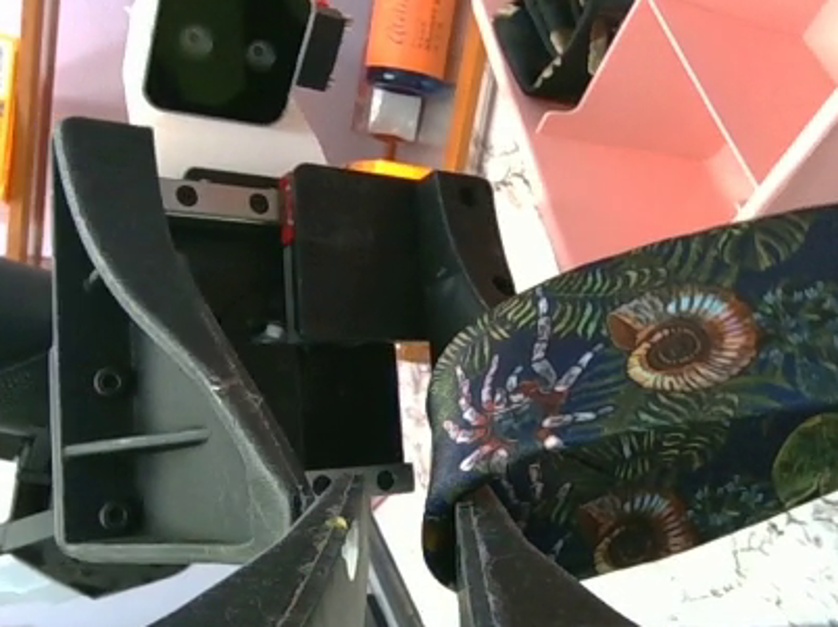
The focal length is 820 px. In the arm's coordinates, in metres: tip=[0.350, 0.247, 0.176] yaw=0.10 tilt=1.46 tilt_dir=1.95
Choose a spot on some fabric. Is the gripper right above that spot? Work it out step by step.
Fabric: at (684, 388)
Where the gripper would land: (409, 491)
Gap right in the picture: about 0.034 m
Gap up in the picture: about 0.013 m
Picture right, in the arm's axes = (cos(yaw), sin(yaw)) = (cos(0.10), sin(0.10)) = (0.995, 0.100)
Picture up, in the arm's axes = (-sin(yaw), cos(yaw)) = (-0.100, 0.995)
Move = gap right * picture right + gap up * picture up = 0.034 * (0.995, 0.100) + 0.013 * (-0.100, 0.995) = (0.033, 0.016) m
Goal = tip + move = (0.350, 0.247) + (0.033, 0.016) = (0.383, 0.263) m
Distance to move = sqrt(0.033^2 + 0.016^2) = 0.037 m
Lined up (within 0.02 m)? 0.037 >= 0.02, so no
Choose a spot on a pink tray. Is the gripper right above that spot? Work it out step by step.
Pink tray: at (778, 76)
Where the gripper would land: (409, 491)
Gap right in the picture: about -0.004 m
Gap up in the picture: about 0.144 m
Picture right, in the arm's axes = (cos(yaw), sin(yaw)) = (cos(0.10), sin(0.10)) = (0.995, 0.100)
Picture up, in the arm's axes = (-sin(yaw), cos(yaw)) = (-0.100, 0.995)
Move = gap right * picture right + gap up * picture up = -0.004 * (0.995, 0.100) + 0.144 * (-0.100, 0.995) = (-0.018, 0.143) m
Goal = tip + move = (0.350, 0.247) + (-0.018, 0.143) = (0.332, 0.390) m
Distance to move = sqrt((-0.018)^2 + 0.143^2) = 0.144 m
Lined up (within 0.02 m)? 0.144 >= 0.02, so no
